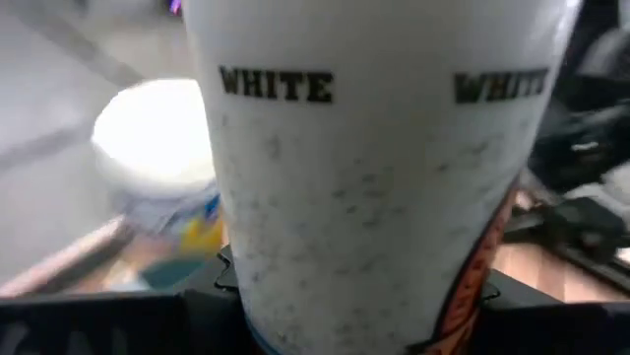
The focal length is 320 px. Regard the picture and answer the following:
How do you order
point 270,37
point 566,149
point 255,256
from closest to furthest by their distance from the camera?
point 270,37 < point 255,256 < point 566,149

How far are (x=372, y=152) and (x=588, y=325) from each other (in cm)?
5.6

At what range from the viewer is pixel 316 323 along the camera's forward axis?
66 millimetres

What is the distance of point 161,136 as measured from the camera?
0.274 metres

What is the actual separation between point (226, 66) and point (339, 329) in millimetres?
54

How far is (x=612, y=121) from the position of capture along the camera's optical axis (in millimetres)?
277

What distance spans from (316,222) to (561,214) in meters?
0.326

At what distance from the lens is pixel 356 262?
5.8cm

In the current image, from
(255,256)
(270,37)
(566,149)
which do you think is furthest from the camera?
(566,149)

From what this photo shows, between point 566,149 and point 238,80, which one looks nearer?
point 238,80

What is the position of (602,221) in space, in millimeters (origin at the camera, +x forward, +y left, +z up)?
(285, -258, -37)

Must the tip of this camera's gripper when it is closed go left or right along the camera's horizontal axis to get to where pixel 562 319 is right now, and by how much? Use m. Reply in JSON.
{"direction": "right", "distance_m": 0.042}

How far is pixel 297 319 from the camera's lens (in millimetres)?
67

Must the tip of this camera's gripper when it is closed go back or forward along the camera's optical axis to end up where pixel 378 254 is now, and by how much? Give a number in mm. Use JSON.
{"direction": "back", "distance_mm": 52}

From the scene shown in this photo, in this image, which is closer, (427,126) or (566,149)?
(427,126)

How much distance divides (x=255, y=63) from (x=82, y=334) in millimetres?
50

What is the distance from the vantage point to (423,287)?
6.1 centimetres

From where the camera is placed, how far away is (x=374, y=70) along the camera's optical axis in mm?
45

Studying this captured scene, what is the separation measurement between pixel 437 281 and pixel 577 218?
0.311 meters

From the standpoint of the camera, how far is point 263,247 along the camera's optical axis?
6.3cm

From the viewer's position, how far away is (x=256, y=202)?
0.060 meters

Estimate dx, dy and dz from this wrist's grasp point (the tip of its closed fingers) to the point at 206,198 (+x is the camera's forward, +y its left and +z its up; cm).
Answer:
(19.8, 11.8, 0.1)

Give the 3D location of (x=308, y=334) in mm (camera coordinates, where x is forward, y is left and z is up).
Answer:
(68, 2, -33)

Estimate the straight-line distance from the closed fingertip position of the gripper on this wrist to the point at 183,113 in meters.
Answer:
0.256

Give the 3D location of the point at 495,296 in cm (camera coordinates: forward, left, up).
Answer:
(7.8, -4.4, -2.9)

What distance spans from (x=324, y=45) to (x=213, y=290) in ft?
0.222
